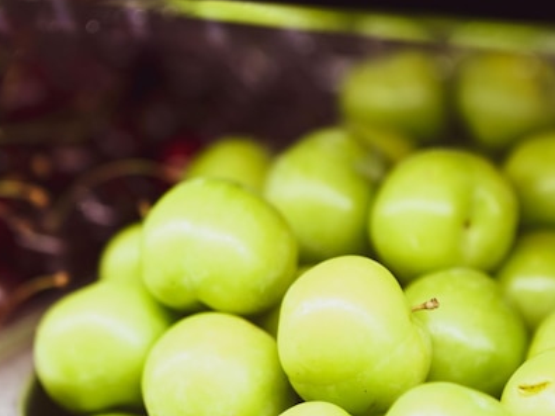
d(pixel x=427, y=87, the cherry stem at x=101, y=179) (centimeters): 10.0
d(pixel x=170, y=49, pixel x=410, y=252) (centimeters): 15.9
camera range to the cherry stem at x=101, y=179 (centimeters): 43.2
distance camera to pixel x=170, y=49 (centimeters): 48.6
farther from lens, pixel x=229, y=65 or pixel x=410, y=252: pixel x=229, y=65
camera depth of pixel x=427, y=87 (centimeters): 43.4
